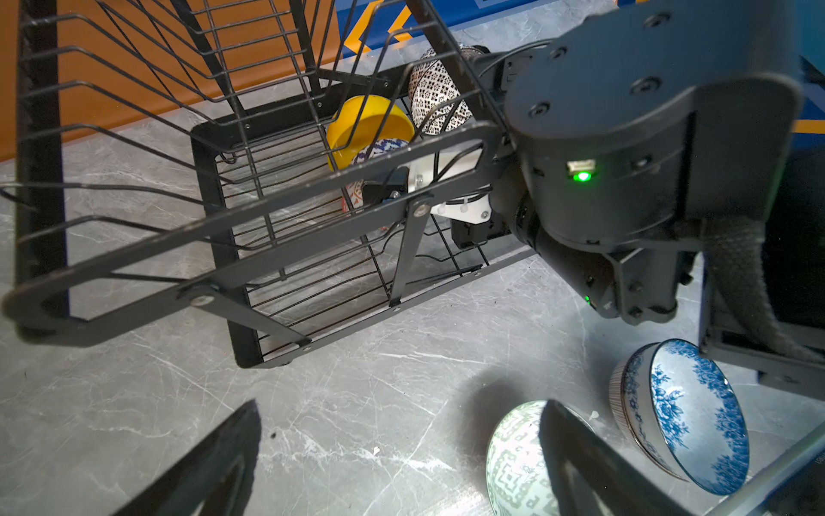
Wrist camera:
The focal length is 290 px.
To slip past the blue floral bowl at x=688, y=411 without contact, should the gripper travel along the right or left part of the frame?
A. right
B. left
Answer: B
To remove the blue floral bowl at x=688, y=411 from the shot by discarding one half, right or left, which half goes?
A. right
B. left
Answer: A
